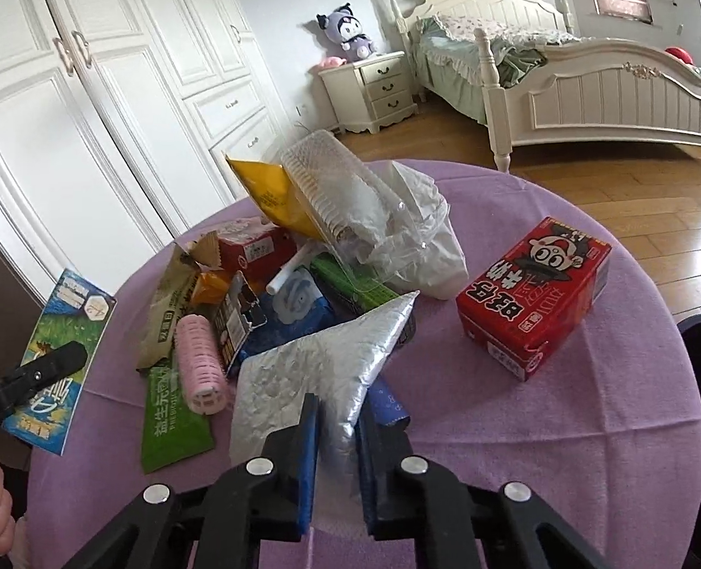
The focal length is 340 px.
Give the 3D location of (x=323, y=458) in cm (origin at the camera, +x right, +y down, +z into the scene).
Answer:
(-0.8, 5.4, 9.5)

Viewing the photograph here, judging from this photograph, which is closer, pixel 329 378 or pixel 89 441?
pixel 329 378

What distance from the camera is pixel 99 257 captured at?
656mm

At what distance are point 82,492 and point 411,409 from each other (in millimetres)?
258

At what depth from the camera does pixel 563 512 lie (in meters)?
0.087

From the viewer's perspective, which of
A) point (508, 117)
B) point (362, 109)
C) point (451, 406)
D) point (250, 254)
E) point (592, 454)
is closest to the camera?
point (592, 454)

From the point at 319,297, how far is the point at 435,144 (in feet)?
6.558

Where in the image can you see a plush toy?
[348,32]

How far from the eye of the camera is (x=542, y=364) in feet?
0.452

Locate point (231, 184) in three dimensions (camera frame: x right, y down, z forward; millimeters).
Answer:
(-503, -442, 1344)

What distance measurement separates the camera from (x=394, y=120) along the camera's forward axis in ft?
8.167

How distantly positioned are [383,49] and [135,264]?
2.954 metres

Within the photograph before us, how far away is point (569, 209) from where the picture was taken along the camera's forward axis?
0.706 ft

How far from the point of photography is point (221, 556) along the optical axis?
0.041 meters

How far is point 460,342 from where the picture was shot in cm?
16.7

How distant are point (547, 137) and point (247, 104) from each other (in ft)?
5.062

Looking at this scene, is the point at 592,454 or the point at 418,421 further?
the point at 418,421

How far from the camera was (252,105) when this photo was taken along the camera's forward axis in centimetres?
168.0
